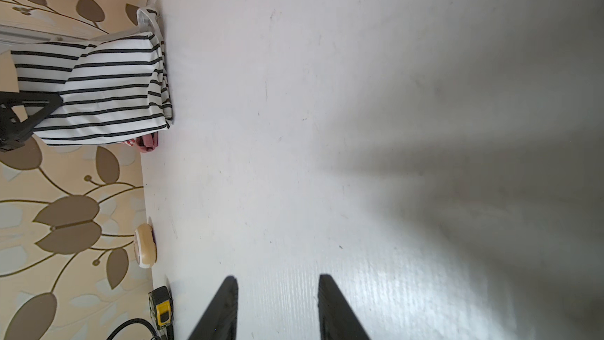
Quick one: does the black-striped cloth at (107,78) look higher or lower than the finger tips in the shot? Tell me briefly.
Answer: In the shot, the black-striped cloth at (107,78) appears higher than the finger tips.
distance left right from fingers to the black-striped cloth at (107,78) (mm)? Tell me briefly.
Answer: 275 millimeters to the left or so.
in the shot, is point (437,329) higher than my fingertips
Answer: No.
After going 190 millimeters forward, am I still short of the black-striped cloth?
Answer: yes
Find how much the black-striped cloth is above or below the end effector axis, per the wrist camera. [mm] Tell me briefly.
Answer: Approximately 25 millimeters up.
